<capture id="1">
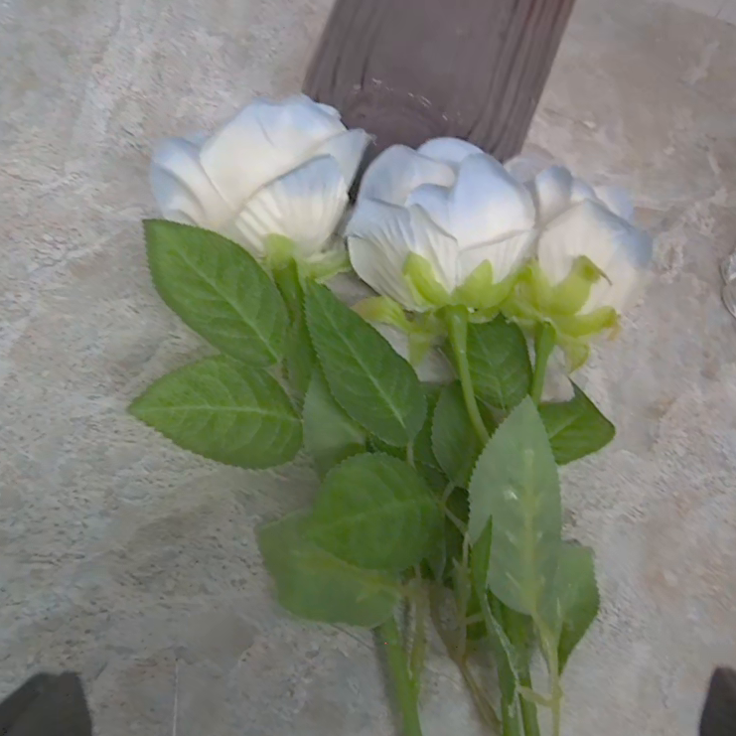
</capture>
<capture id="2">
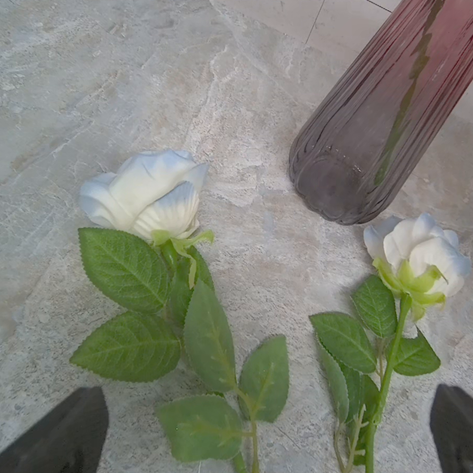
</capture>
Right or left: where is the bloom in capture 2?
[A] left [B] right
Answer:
A
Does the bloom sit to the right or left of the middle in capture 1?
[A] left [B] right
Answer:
A
